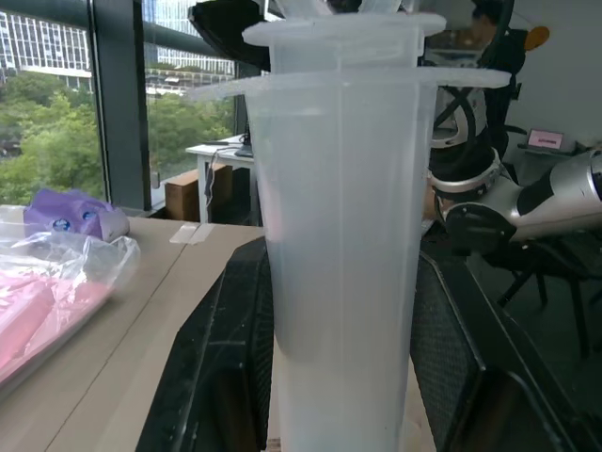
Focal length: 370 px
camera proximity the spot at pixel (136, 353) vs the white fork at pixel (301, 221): no white fork in view
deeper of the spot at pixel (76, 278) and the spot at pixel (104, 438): spot at pixel (76, 278)
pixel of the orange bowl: no orange bowl in this image
